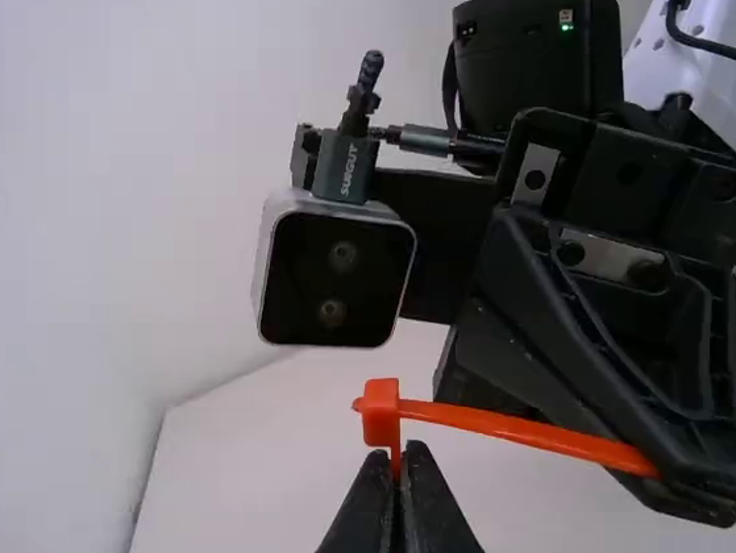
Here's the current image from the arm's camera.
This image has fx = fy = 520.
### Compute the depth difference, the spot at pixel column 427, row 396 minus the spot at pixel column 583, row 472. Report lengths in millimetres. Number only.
192

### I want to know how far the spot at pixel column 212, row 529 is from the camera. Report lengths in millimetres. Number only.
595

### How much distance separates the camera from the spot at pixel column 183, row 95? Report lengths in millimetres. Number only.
777

